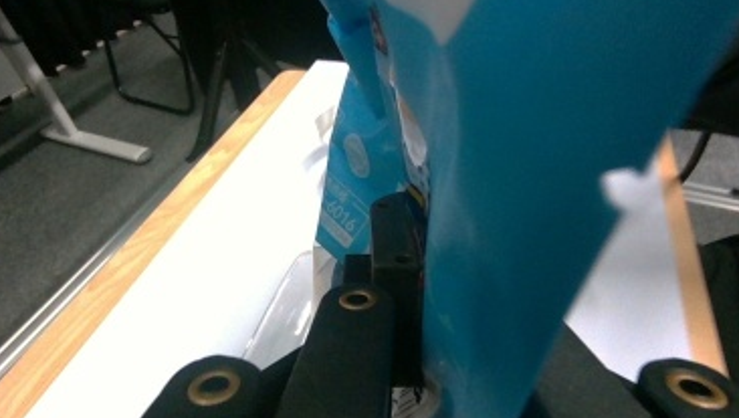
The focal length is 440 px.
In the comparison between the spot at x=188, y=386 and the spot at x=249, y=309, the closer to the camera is the spot at x=188, y=386.
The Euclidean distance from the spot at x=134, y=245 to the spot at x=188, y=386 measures 49.1 cm.
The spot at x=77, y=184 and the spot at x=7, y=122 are 63.4 cm apart.
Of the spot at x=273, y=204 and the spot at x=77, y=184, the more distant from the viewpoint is the spot at x=77, y=184.
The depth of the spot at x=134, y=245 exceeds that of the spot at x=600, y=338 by 11.7 cm.
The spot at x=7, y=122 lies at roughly 178.8 cm from the camera.
